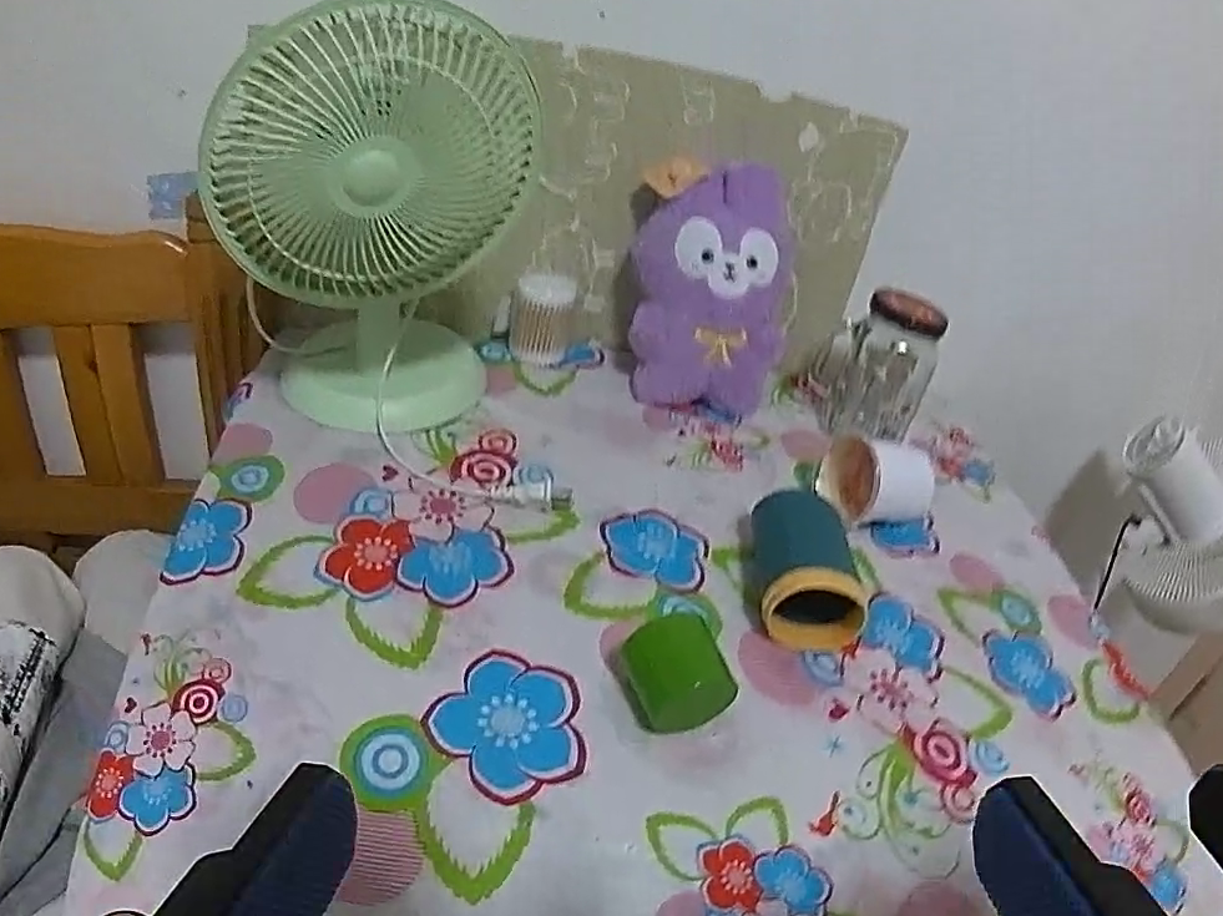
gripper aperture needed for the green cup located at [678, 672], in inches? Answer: about 2 in
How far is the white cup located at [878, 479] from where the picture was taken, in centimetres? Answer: about 55 cm
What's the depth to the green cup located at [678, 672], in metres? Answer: about 0.39 m
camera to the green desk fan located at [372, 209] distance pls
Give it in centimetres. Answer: about 40 cm
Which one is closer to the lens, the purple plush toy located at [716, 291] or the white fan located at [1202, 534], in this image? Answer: the purple plush toy
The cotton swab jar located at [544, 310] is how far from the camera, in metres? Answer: about 0.64 m
